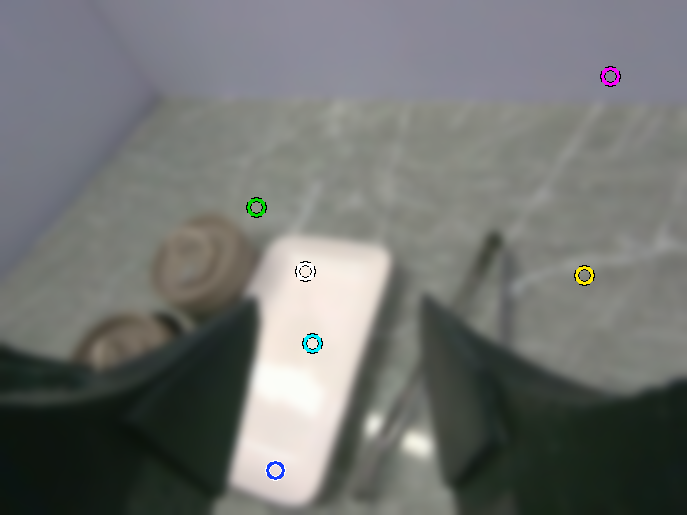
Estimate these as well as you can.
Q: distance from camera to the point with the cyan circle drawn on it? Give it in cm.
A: 42.0 cm.
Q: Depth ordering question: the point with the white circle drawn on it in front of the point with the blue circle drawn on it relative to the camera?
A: No.
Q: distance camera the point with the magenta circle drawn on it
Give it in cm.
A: 47.6 cm.
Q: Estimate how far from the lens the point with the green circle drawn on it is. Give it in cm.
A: 57.6 cm.
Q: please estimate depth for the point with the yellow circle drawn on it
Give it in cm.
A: 38.7 cm.
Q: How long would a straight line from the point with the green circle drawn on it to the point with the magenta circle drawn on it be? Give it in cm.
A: 45.8 cm.
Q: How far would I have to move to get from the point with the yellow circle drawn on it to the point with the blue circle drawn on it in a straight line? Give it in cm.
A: 32.6 cm.
